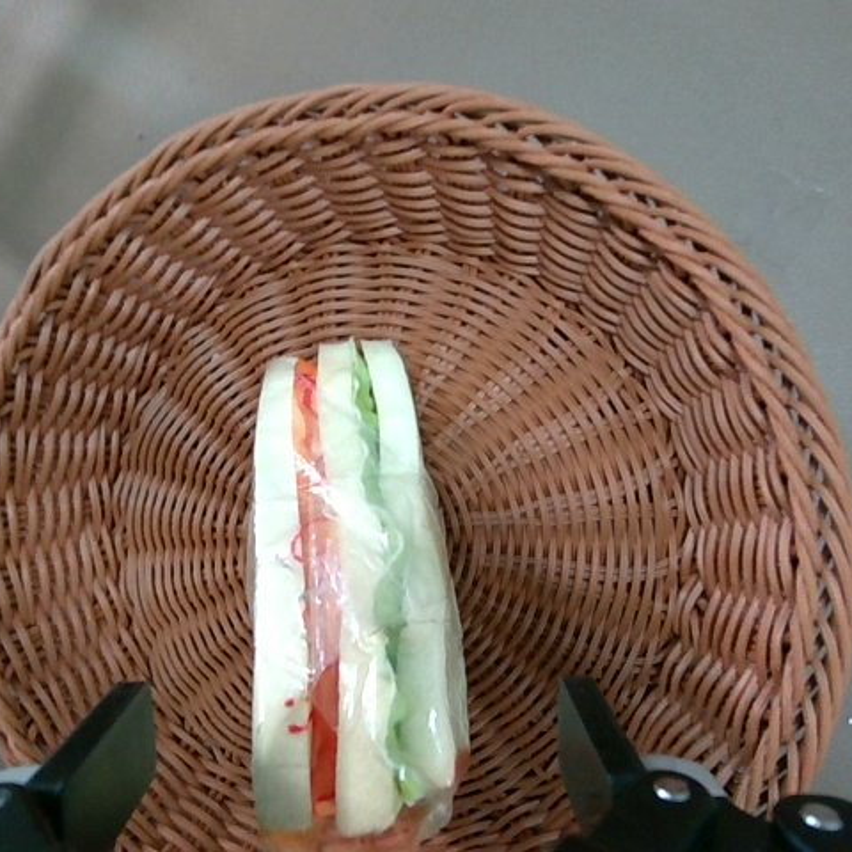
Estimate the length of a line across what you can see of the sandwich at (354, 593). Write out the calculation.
Real span ~ 5.2 cm
Opposite edges: (253, 596), (454, 592)
Span in the image = sqrt((454 - 253)**2 + (596 - 592)**2) = 201 px
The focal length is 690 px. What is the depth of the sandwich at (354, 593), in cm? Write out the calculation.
Distance = focal length * real span / span in the image = 690 * 5.2 / 201 = 17.9 cm
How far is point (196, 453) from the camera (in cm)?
27.2
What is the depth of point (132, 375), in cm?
27.4
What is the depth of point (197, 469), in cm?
27.1
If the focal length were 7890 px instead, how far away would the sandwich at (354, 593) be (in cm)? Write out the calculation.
Distance = focal length * real span / span in the image = 7890 * 5.2 / 201 = 204.1 cm
